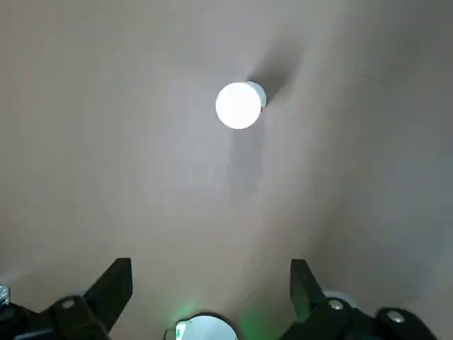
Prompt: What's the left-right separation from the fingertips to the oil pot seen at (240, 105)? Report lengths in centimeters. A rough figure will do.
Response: 2 to the right

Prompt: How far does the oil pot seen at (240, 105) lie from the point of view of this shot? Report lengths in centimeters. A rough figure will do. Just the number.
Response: 36

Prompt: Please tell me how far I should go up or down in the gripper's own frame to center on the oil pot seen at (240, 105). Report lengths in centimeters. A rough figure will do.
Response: 11 up

